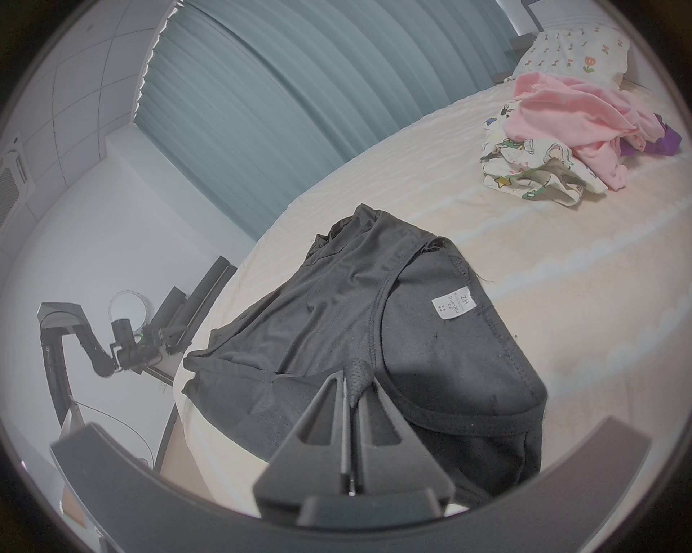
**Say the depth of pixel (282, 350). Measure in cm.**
about 23 cm

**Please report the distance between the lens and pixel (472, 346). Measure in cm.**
about 11 cm

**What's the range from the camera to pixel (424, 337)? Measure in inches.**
about 5 in

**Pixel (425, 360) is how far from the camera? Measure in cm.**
about 12 cm

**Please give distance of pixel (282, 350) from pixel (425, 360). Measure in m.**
about 0.18 m

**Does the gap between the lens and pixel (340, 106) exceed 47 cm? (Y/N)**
Y

